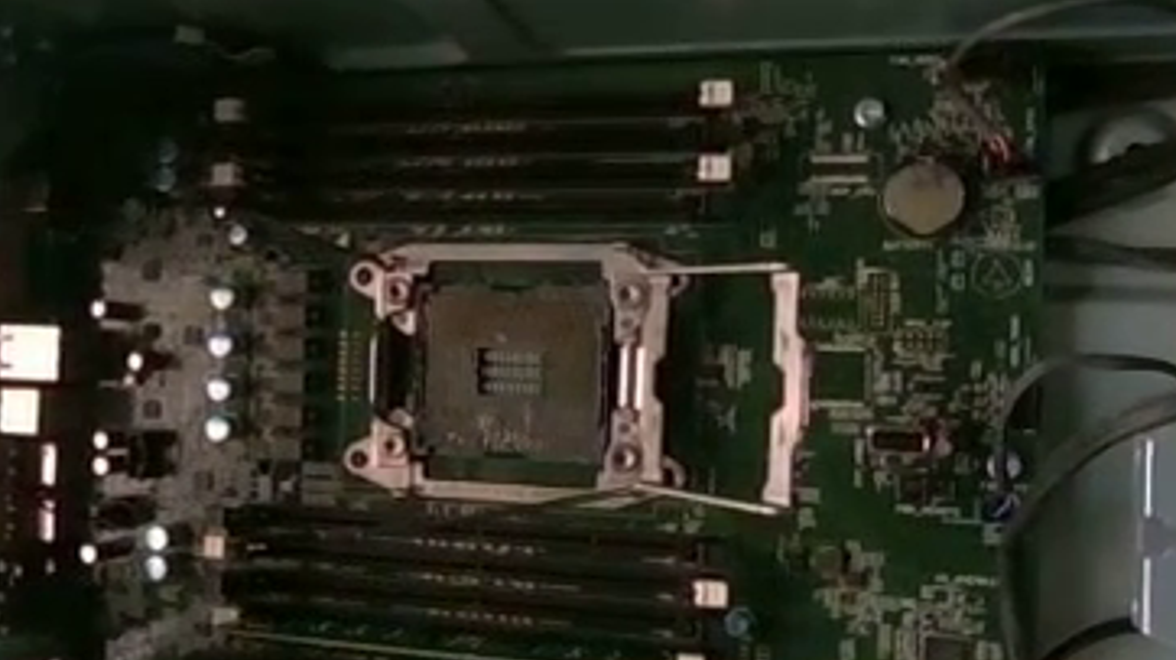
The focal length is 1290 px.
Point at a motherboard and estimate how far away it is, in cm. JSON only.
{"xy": [550, 411], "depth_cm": 38.9}
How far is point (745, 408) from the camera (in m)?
0.379
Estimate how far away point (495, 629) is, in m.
0.396
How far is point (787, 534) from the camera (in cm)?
37.6
